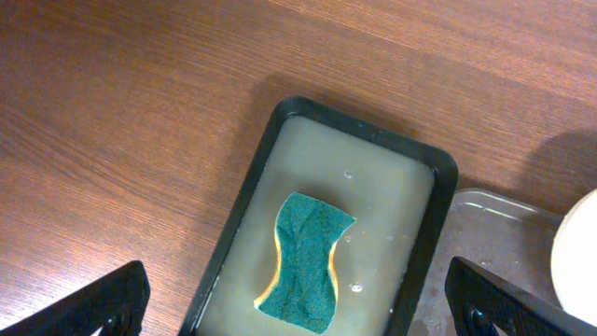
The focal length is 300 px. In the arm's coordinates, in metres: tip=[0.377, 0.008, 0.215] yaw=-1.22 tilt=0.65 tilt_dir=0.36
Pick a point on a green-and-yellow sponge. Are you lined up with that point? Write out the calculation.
Green-and-yellow sponge: pixel (299, 297)
Going straight down, the gripper lands at: (299, 244)
Error right in the picture ≈ 0.001 m
Error up in the picture ≈ -0.047 m
Picture right, in the arm's axes = (cos(yaw), sin(yaw)) = (cos(-1.22), sin(-1.22)) = (0.344, -0.939)
Picture up, in the arm's axes = (-sin(yaw), cos(yaw)) = (0.939, 0.344)
Move = error right · picture right + error up · picture up = 0.001 · (0.344, -0.939) + (-0.047) · (0.939, 0.344) = (-0.044, -0.017) m
Target = tip + move = (0.377, 0.008) + (-0.044, -0.017) = (0.333, -0.009) m
Length of the move = √((-0.044)² + (-0.017)²) = 0.047 m
Lined up (within 0.02 m)? 0.047 ≥ 0.02, so no
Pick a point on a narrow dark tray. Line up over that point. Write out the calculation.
Narrow dark tray: pixel (293, 106)
Going straight down, the gripper lands at: (299, 244)
Error right in the picture ≈ -0.008 m
Error up in the picture ≈ 0.139 m
Picture right, in the arm's axes = (cos(yaw), sin(yaw)) = (cos(-1.22), sin(-1.22)) = (0.344, -0.939)
Picture up, in the arm's axes = (-sin(yaw), cos(yaw)) = (0.939, 0.344)
Move = error right · picture right + error up · picture up = -0.008 · (0.344, -0.939) + 0.139 · (0.939, 0.344) = (0.128, 0.055) m
Target = tip + move = (0.377, 0.008) + (0.128, 0.055) = (0.505, 0.063) m
Length of the move = √(0.128² + 0.055²) = 0.139 m
Lined up before moving (within 0.02 m)? 0.139 ≥ 0.02, so no
